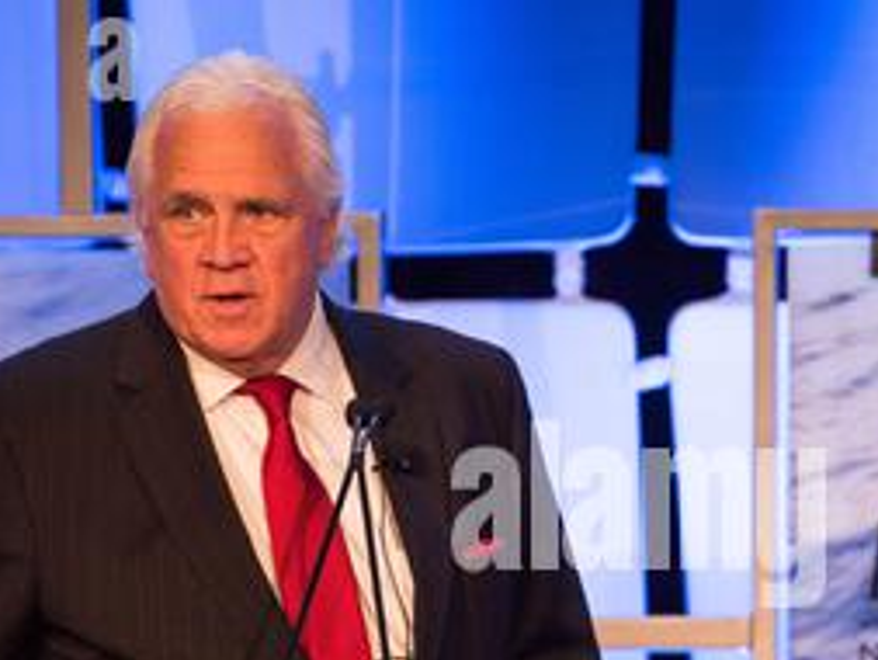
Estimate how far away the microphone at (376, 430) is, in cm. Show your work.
Edges: (366, 399), (396, 474)
Physical span across the line of sight ≈ 8.5 cm
Apparent span = √((396 − 366)² + (474 − 399)²) = 81 px
Focal length ≈ 5410 px
Depth = focal length × physical span ÷ apparent span = 5410 × 8.5 ÷ 81 = 567.7 cm
